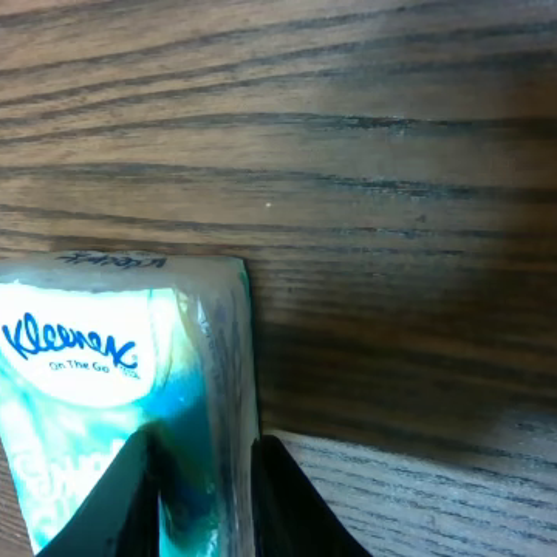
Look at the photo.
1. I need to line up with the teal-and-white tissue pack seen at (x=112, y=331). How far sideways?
Left: 1.9 cm
